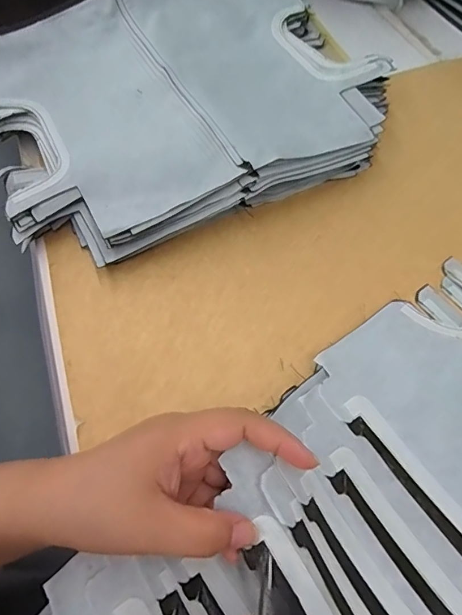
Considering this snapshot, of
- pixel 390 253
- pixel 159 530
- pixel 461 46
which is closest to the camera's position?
pixel 159 530

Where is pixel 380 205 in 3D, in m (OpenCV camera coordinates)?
(0.134, -0.093, 0.400)

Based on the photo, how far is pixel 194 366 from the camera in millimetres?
318

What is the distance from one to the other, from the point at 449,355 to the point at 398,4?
462mm

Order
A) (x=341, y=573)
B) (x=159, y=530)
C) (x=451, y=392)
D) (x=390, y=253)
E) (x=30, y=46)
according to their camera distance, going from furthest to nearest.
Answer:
(x=30, y=46) → (x=390, y=253) → (x=451, y=392) → (x=341, y=573) → (x=159, y=530)

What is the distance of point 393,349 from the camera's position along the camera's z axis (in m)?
0.32

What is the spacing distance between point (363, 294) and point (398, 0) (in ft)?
1.40

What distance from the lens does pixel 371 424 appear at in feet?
0.96

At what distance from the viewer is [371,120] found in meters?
0.39

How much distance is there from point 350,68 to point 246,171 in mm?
174

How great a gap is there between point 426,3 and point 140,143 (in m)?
0.44

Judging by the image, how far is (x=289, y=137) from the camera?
357 mm

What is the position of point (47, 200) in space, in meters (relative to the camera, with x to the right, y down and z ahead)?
(-0.145, -0.085, 0.335)

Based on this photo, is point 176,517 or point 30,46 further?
point 30,46

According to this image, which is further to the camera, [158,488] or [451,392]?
[451,392]

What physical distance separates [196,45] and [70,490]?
41.2 cm

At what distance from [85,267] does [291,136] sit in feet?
0.66

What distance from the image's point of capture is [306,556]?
0.765ft

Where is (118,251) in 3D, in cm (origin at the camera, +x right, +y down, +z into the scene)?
(-8.7, -4.3, 33.3)

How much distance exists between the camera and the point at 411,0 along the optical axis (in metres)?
0.55

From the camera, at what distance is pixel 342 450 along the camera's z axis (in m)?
0.28

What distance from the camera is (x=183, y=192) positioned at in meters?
0.34

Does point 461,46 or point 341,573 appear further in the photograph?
point 461,46
